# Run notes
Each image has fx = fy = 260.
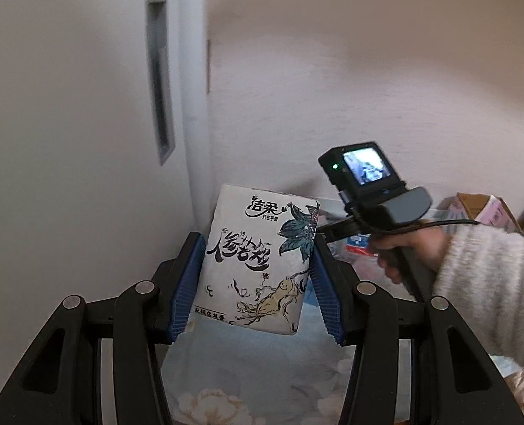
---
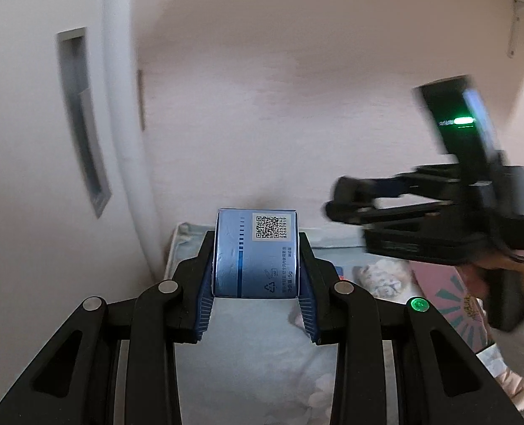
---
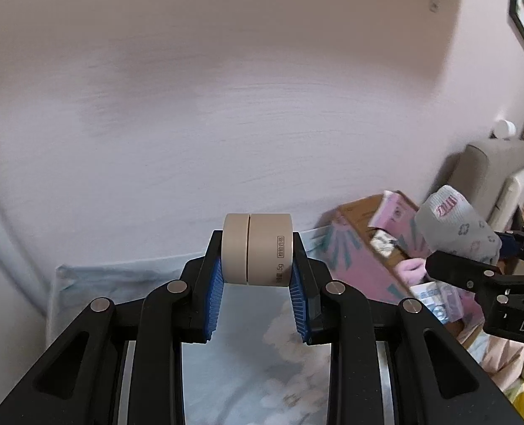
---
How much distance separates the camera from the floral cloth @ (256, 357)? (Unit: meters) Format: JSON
{"estimate_m": 0.314}
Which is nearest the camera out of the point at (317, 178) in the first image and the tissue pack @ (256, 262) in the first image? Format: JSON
{"estimate": "tissue pack @ (256, 262) in the first image"}
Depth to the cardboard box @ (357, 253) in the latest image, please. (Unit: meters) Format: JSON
{"estimate_m": 0.403}
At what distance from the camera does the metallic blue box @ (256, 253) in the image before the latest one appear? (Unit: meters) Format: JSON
{"estimate_m": 0.104}
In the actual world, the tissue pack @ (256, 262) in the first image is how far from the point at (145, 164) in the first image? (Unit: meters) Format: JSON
{"estimate_m": 0.209}
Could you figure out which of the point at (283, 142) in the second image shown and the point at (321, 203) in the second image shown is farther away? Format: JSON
{"estimate": "point at (321, 203) in the second image shown"}
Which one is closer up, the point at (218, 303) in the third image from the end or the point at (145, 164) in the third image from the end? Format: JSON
{"estimate": "point at (218, 303) in the third image from the end"}
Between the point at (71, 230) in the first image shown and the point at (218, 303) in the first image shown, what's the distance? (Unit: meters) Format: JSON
{"estimate_m": 0.134}
